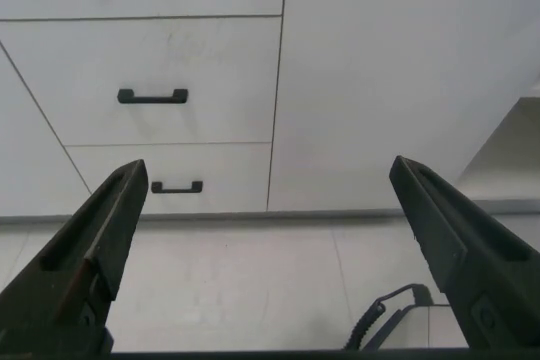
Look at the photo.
What's the real length of the pulled-out white drawer at (82,59), longest dimension?
Options: 8.0 centimeters | 17.2 centimeters | 36.9 centimeters
36.9 centimeters
Between the black pull handle at (126,98) and the pulled-out white drawer at (82,59), how far is it?
Options: 7.6 centimeters | 34.4 centimeters | 16.2 centimeters | 73.4 centimeters
7.6 centimeters
I'd like the distance from the camera to the black pull handle at (126,98).
Options: 48.6 centimeters | 20.2 centimeters | 13.1 centimeters | 31.4 centimeters
48.6 centimeters
